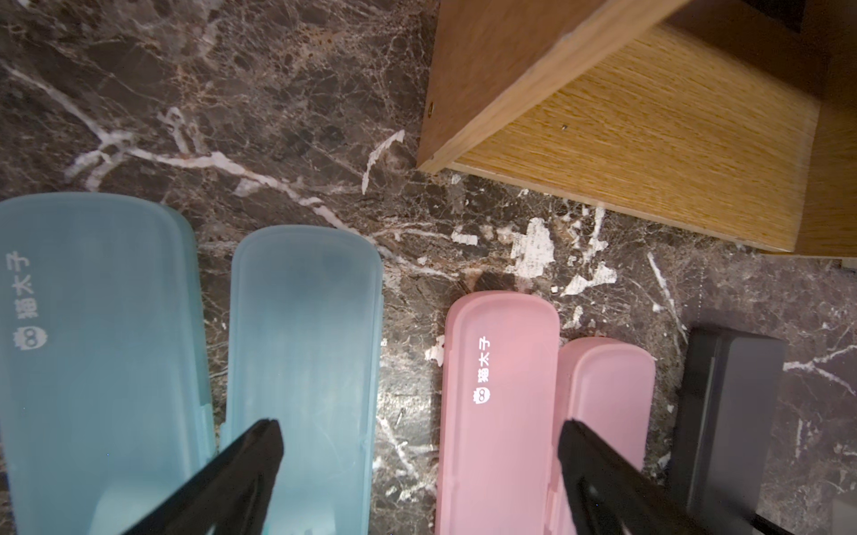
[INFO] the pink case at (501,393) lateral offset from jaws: 51 mm right
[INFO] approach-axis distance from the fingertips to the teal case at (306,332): 63 mm
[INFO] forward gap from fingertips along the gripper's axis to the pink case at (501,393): 70 mm
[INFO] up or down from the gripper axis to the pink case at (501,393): down
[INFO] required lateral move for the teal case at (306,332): left
